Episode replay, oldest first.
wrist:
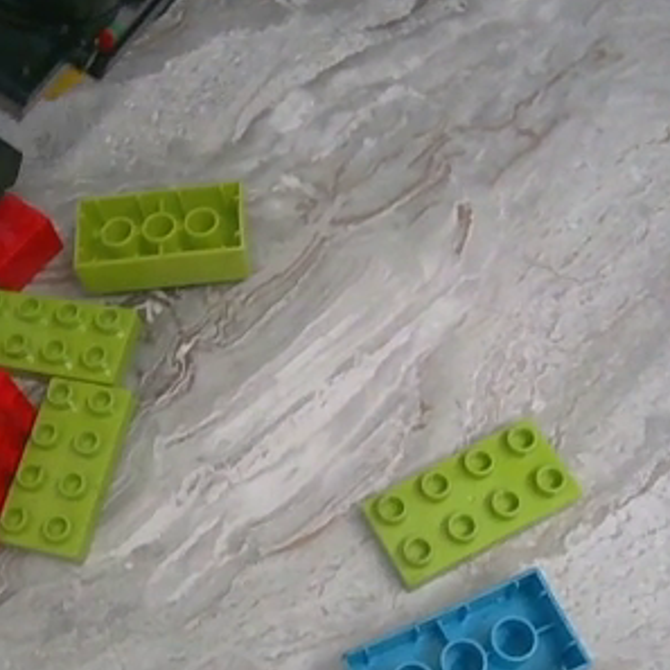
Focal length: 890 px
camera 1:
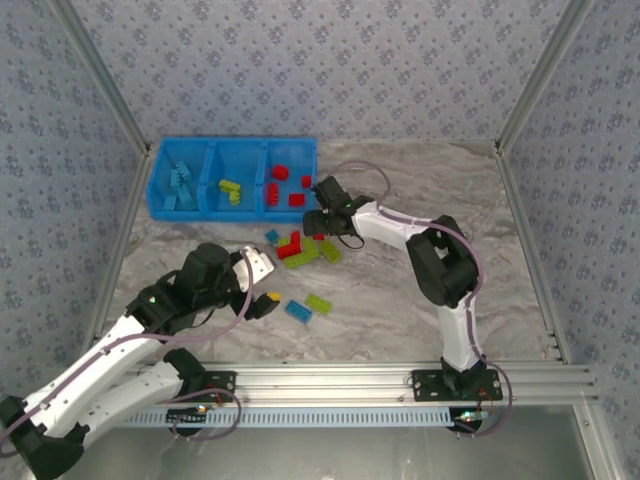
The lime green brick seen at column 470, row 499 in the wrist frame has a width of 1.3 in.
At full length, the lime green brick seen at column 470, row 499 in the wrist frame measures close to 2.6 in.
